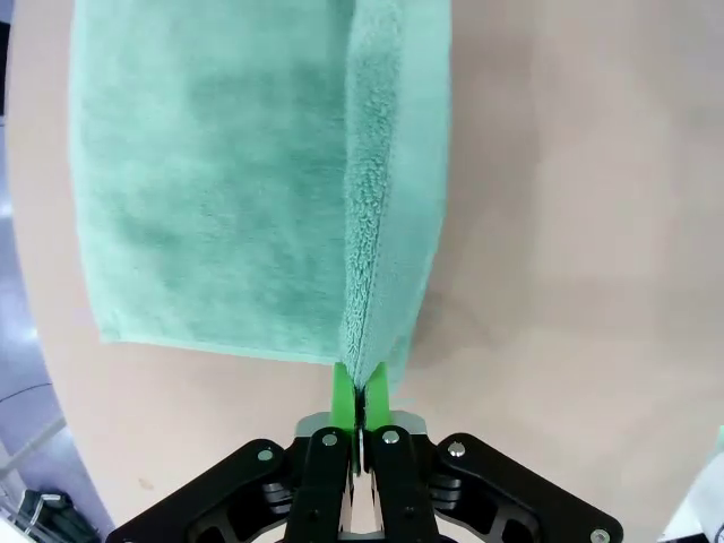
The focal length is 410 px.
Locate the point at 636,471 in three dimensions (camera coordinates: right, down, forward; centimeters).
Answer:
(20.2, 14.1, 22.9)

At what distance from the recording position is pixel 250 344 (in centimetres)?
25.2

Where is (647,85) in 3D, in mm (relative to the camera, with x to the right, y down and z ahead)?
(151, -102, 161)

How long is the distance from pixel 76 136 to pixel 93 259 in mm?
93

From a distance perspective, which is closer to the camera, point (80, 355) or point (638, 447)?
point (638, 447)

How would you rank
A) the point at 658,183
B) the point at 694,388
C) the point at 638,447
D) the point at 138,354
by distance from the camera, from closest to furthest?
the point at 658,183 < the point at 694,388 < the point at 638,447 < the point at 138,354

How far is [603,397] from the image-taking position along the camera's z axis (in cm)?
21.8

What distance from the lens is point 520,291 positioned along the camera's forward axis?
209 mm

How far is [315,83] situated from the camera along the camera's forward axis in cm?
19.5

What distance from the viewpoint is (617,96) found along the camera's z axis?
0.17m

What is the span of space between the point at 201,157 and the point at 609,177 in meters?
0.22

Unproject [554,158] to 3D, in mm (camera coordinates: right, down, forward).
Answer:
(98, -60, 185)

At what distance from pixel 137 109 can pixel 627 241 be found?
0.981 ft

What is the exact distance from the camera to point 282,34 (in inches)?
7.45

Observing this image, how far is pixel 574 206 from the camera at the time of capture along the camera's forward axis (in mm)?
190

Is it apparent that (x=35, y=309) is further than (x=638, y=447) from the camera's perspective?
Yes

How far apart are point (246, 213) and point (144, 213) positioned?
7.6 cm

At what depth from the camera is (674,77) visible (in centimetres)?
15.5

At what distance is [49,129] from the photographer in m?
0.24

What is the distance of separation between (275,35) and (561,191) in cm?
17.1

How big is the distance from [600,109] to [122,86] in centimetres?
28.2

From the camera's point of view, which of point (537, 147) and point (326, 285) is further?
point (326, 285)

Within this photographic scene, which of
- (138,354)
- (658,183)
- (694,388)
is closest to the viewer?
(658,183)
